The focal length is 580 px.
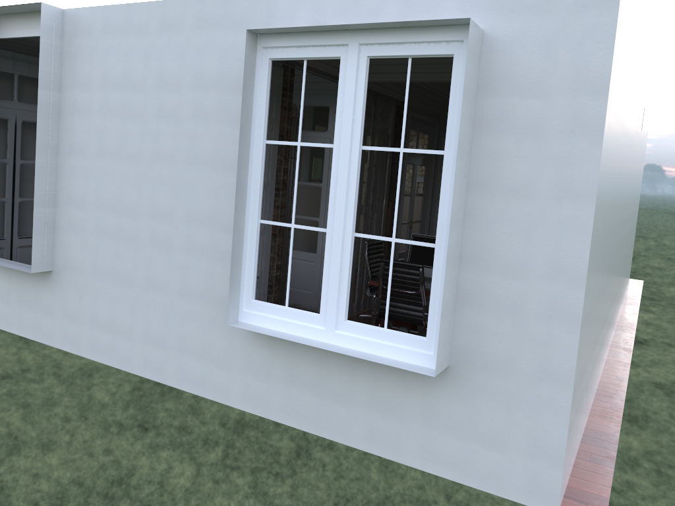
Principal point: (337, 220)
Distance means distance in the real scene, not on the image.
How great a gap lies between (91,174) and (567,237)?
385 centimetres

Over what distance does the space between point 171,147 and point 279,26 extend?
1.28 metres

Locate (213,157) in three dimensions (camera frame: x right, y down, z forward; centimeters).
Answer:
(-92, -47, 434)

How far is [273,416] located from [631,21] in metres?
3.67

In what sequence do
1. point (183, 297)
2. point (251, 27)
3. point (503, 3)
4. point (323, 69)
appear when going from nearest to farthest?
point (503, 3), point (251, 27), point (183, 297), point (323, 69)

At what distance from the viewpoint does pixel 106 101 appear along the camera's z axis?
16.0ft

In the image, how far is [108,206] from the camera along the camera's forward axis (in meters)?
4.91

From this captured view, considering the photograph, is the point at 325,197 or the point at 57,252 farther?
the point at 325,197

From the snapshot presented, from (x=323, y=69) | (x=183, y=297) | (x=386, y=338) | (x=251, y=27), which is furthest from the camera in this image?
(x=323, y=69)

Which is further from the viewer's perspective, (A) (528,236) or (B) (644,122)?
(B) (644,122)

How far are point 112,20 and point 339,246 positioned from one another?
2825 mm

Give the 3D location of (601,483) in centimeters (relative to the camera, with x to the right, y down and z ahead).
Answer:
(164, 164, 363)

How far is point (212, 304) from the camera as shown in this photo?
4.40 metres

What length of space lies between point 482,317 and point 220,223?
2.03m

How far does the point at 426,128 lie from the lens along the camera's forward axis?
28.8 ft

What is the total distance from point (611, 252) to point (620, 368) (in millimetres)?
1820

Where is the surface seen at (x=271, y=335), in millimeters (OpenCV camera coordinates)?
(-437, 756, 3847)

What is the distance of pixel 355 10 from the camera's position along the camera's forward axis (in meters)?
3.74

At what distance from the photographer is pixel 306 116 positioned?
7.31 m

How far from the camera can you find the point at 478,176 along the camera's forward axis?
3.40m

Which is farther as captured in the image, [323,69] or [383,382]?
[323,69]

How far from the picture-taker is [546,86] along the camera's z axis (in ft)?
10.5

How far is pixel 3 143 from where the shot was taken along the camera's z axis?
6775 millimetres
